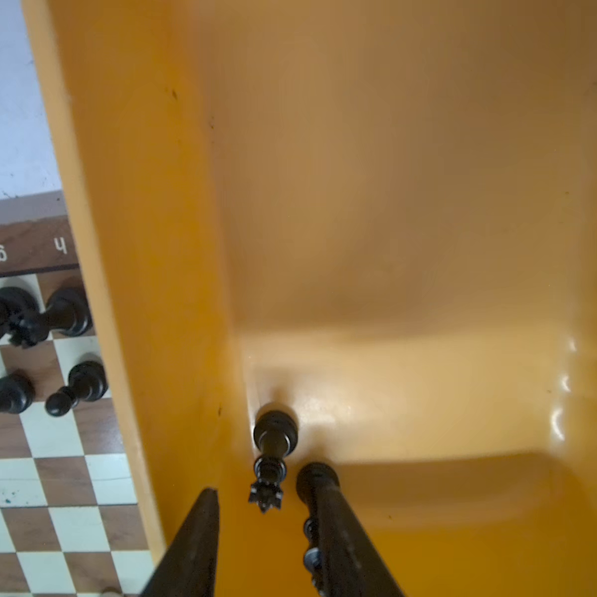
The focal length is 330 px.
Does the black chessman at (11, 396) appear somewhere other than right of the photo's centre?
1: yes
2: no
Answer: 1: yes
If I flick the black chessman at (11, 396) sideways toward whichever left-or-right border of the image is closest, does it go left or right?
1: right
2: left
Answer: 2: left
